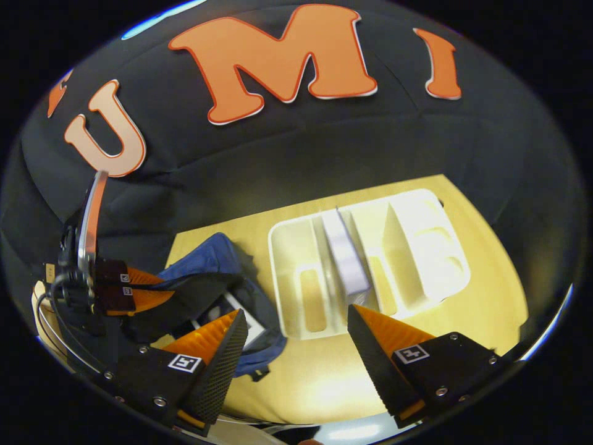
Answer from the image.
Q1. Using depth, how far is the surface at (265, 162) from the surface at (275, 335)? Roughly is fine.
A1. ~17 inches

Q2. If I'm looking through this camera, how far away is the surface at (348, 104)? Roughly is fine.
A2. ~12 inches

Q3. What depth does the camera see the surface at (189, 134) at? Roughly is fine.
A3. ~12 inches

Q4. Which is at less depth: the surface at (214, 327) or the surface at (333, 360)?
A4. the surface at (214, 327)

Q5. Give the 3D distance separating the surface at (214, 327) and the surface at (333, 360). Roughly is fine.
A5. ~14 inches

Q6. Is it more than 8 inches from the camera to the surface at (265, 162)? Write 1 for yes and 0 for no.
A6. 1

